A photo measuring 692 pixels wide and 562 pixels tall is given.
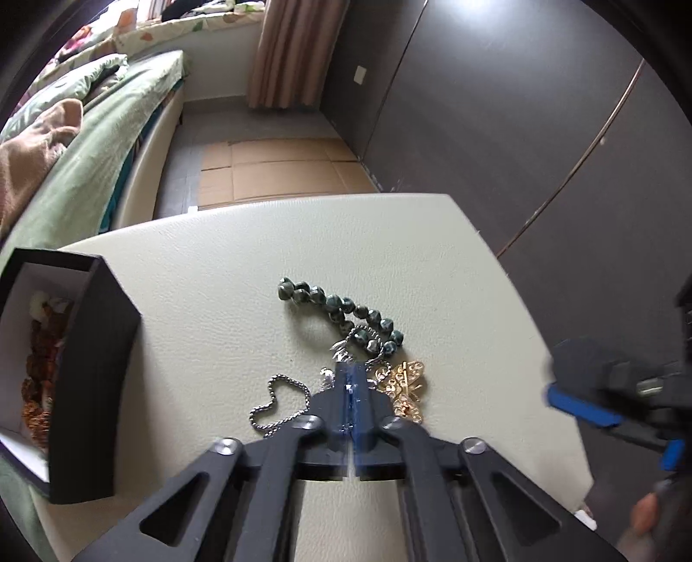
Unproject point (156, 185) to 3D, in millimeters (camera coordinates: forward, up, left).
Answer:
(593, 347, 576)

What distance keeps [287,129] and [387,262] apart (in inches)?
50.58

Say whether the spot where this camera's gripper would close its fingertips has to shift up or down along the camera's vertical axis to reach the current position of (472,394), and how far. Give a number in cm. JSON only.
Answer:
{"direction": "down", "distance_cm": 2.9}

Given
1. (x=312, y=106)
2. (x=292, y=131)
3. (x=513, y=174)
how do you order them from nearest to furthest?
(x=513, y=174) < (x=292, y=131) < (x=312, y=106)

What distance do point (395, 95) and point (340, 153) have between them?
0.408 m

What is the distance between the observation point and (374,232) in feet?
0.689

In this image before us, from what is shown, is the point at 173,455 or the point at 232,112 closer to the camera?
the point at 173,455

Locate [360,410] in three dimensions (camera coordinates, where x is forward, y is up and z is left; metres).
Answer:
(0.084, -0.037, -0.004)

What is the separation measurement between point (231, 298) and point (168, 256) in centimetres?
6.1

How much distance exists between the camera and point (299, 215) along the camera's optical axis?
0.656 ft

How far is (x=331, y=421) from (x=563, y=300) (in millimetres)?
584

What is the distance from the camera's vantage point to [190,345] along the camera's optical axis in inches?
5.17

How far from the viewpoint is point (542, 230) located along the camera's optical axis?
448 mm

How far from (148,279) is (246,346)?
3.35 inches

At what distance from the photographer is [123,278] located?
5.30 inches

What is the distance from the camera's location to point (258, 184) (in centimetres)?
85.6

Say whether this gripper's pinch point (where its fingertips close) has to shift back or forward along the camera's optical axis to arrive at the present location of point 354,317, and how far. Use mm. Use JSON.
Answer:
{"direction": "forward", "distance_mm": 37}

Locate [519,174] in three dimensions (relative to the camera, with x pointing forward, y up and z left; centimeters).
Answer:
(46.2, 28.6, -38.7)

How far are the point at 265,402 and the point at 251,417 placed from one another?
12mm

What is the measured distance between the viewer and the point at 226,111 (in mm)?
1114

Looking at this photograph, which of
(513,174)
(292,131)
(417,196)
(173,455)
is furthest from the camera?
(292,131)

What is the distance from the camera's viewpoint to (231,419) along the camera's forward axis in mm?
119

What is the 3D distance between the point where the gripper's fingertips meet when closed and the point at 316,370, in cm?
2.3

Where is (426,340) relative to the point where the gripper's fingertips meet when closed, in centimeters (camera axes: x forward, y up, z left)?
(4.2, 0.8, -5.3)

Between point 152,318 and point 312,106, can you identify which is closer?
point 152,318

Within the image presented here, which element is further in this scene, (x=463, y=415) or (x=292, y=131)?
(x=292, y=131)

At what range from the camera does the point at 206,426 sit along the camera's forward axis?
0.369ft
